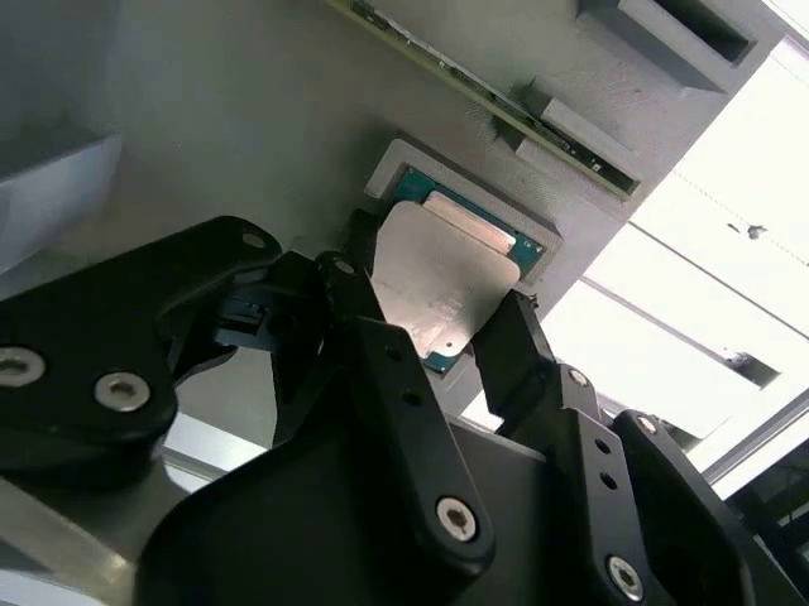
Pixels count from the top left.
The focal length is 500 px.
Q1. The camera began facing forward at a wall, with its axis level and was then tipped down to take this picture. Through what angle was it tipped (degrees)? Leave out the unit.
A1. 61

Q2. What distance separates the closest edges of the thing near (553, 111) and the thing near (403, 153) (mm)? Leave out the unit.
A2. 21

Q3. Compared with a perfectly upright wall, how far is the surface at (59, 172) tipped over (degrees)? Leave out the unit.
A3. 3

